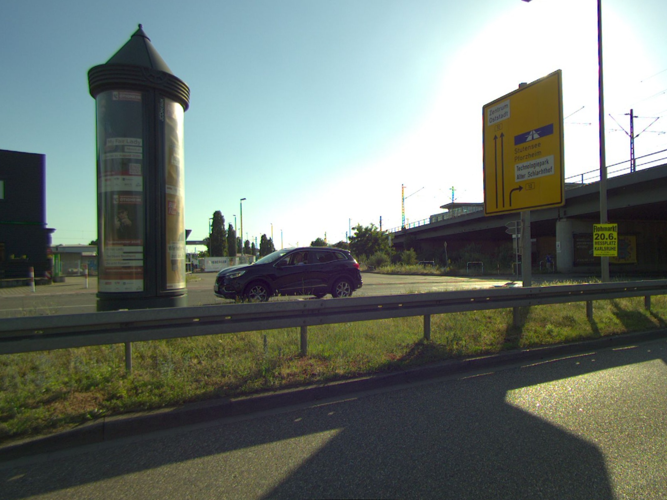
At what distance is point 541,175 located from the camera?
9.56m

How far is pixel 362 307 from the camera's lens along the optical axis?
5302 millimetres

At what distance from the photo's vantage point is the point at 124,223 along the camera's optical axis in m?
7.35

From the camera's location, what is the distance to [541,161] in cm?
954

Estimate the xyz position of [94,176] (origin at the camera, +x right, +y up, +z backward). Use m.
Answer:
(-4.22, 1.25, -7.53)

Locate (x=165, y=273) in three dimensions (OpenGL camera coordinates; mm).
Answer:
(-3061, -426, -7699)

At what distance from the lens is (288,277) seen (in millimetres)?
11740

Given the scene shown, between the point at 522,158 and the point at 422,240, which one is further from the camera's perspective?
the point at 422,240

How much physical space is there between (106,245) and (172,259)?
1.08 m

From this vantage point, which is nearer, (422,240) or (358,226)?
(358,226)

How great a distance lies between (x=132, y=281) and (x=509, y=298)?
6.38m

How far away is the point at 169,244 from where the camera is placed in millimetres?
7762

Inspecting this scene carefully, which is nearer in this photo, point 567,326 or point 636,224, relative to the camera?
point 567,326

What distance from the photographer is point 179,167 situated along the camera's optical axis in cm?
806

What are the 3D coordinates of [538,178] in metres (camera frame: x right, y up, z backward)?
(4.93, 1.65, -9.62)

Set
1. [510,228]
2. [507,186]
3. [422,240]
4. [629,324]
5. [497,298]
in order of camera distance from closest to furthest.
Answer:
[497,298]
[629,324]
[507,186]
[510,228]
[422,240]

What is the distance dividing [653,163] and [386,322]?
1086 inches

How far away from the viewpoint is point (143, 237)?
24.2 ft

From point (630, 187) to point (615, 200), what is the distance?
1614 millimetres

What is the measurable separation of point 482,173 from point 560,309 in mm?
4716

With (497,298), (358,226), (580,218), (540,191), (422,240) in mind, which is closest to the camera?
(497,298)

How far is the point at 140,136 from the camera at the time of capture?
7.34 meters

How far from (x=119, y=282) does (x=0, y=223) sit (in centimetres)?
2255
